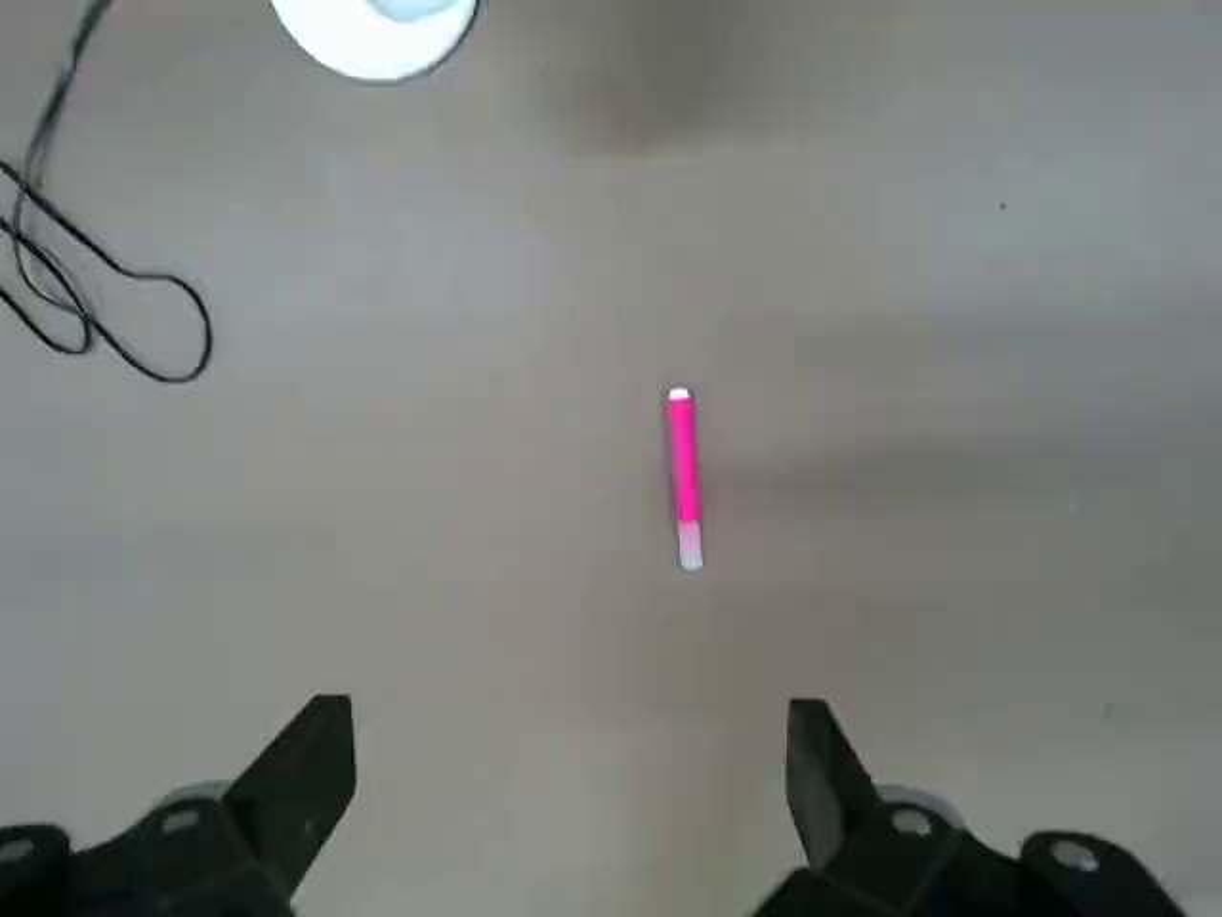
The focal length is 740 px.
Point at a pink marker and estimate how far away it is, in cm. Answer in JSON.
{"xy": [684, 476], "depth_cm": 53.8}
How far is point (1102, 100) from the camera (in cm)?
48.3
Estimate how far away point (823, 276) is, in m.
0.51
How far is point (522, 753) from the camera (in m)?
0.60
